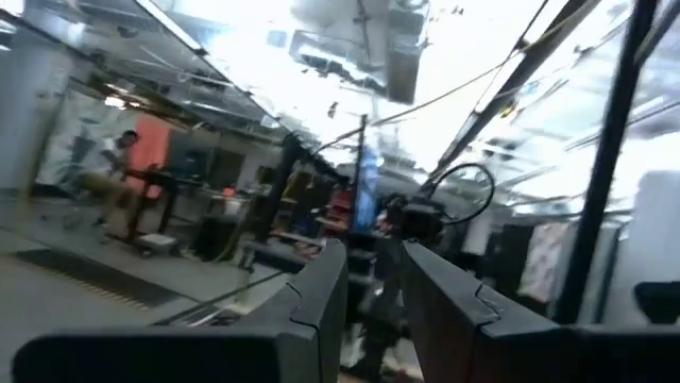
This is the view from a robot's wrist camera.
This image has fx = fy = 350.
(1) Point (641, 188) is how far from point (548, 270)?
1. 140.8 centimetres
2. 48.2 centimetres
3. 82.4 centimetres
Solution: 1
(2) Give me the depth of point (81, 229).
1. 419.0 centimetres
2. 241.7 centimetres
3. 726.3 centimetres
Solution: 1
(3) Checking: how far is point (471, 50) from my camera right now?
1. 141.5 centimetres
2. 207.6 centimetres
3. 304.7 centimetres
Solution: 3
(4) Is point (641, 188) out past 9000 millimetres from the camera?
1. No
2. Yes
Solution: 1
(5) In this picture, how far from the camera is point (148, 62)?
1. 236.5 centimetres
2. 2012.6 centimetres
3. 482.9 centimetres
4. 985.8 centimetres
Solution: 3
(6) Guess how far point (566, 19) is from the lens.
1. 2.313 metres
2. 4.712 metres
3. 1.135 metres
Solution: 1
